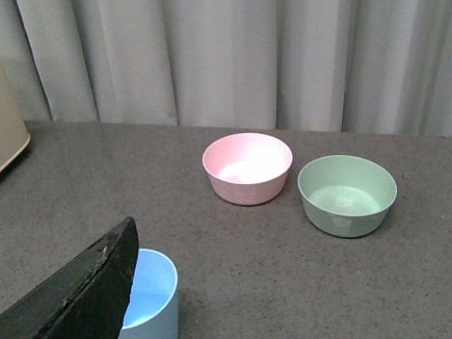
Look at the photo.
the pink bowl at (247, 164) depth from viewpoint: 60.8 cm
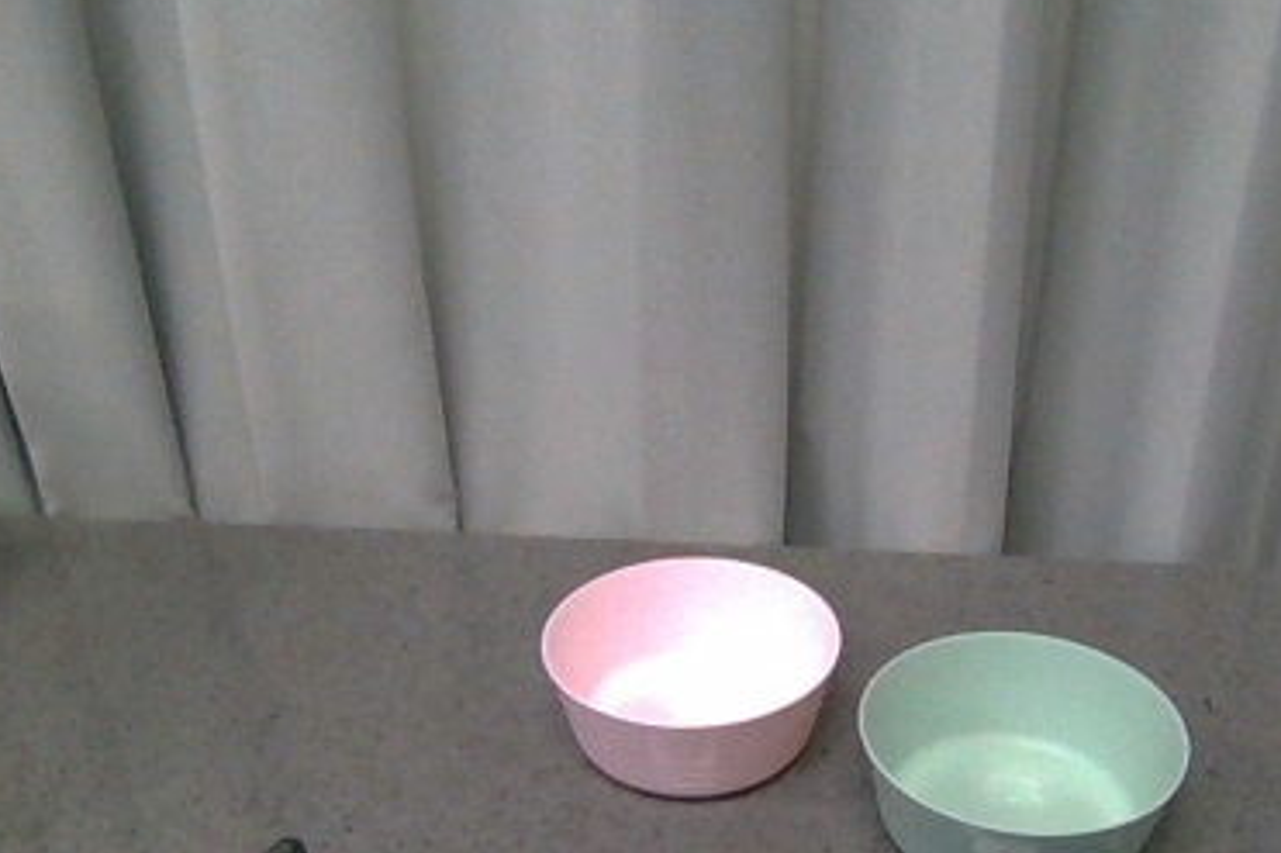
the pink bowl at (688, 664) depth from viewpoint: 60.7 cm
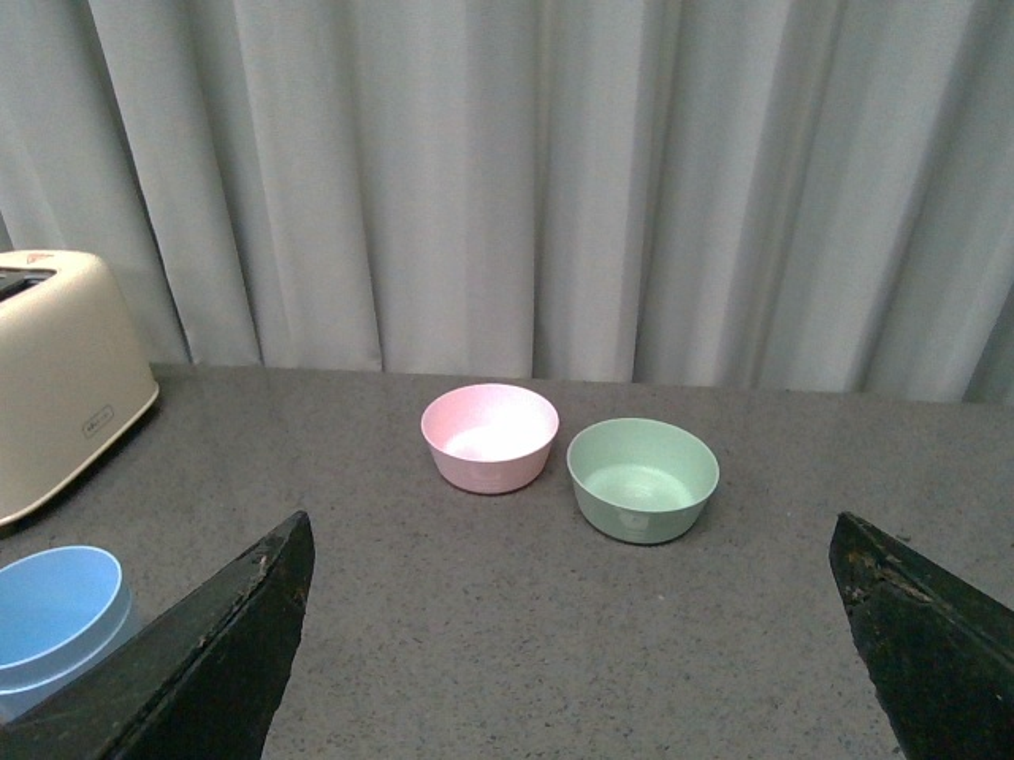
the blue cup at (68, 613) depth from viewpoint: 35.8 cm
